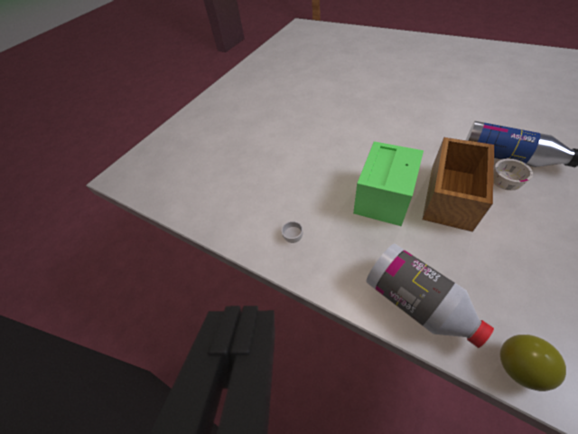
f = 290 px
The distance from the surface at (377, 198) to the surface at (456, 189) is 0.16 m.
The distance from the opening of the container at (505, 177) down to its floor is 0.02 m.
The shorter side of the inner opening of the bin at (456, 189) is 0.06 m.
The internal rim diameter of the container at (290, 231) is 0.03 m.
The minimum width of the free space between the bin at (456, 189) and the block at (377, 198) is 0.03 m.
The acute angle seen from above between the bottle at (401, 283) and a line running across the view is 45°.
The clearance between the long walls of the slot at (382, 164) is 0.03 m.
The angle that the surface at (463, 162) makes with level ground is 90°.
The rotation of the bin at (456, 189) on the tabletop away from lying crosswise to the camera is 67°.
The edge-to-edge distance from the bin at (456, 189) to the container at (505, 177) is 0.02 m.
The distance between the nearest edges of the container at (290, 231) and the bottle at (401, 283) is 0.13 m.
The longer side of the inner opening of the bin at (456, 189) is 0.11 m.
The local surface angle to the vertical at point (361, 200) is 0°.
